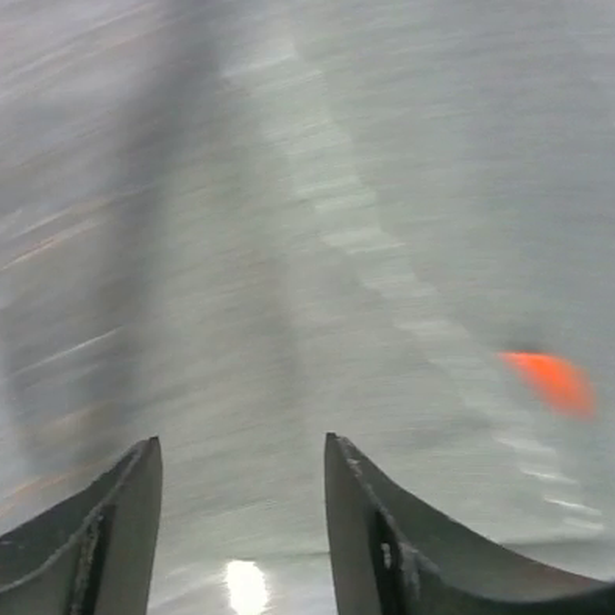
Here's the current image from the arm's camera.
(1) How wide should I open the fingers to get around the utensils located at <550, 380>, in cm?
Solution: 1.9
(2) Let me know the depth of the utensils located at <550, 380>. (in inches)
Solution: 10.3
